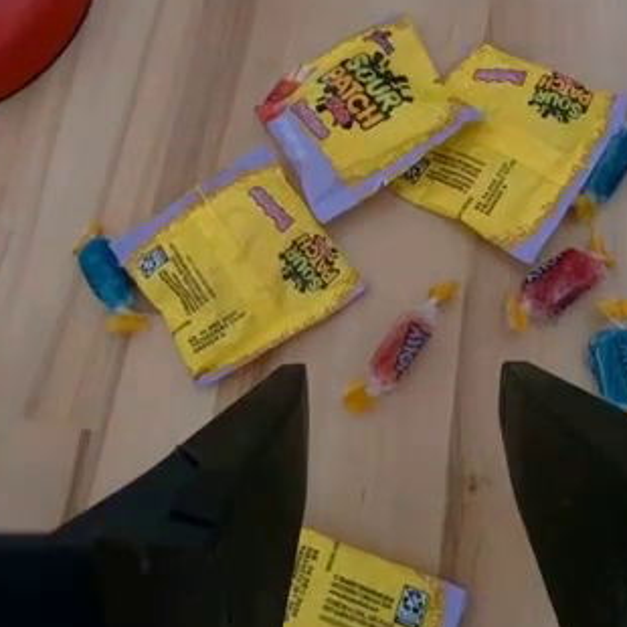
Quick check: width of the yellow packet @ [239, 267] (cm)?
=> 7.2 cm or so.
